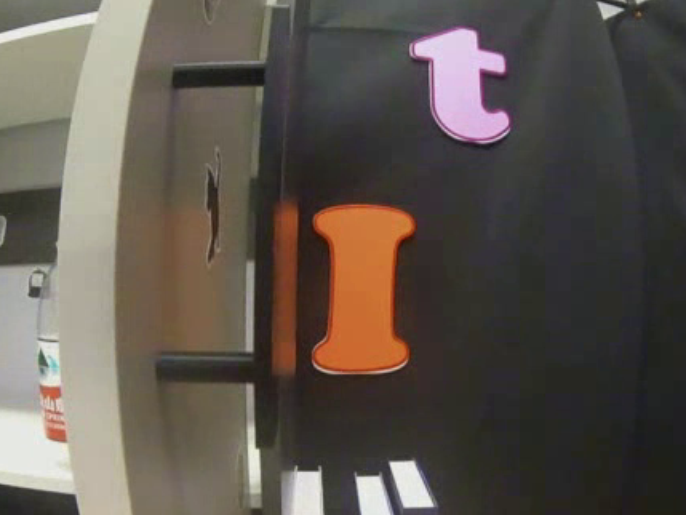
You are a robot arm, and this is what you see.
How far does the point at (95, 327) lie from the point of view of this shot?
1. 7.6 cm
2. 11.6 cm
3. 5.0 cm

2. 11.6 cm

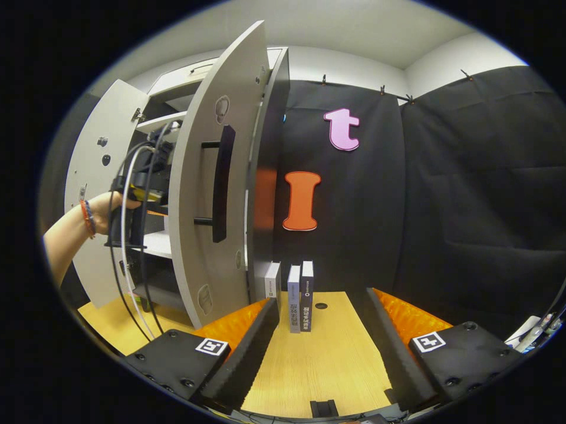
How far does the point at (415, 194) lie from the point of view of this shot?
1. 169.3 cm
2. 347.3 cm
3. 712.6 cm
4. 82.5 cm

4. 82.5 cm

